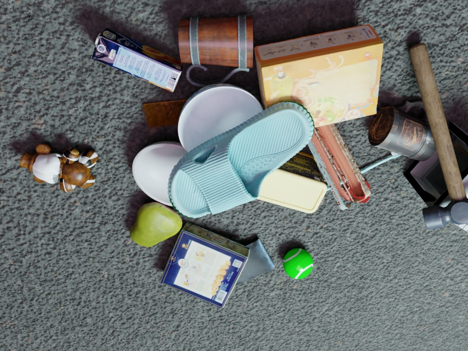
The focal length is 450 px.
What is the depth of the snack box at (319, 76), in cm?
75.4
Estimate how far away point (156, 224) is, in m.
0.851
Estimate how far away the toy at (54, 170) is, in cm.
78.5
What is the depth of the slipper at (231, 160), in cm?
72.2
